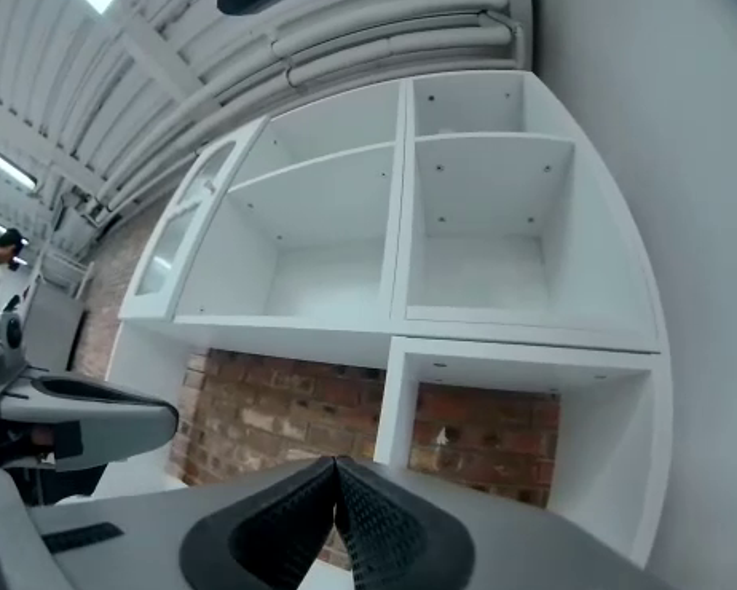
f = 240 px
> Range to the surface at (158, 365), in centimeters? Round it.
~52 cm
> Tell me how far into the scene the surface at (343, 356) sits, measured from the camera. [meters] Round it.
~0.39 m
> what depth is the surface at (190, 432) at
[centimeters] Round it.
~59 cm
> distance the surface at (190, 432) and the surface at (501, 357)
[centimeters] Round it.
~90 cm
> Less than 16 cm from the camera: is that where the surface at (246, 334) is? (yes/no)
No
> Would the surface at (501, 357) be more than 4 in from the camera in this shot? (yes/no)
Yes
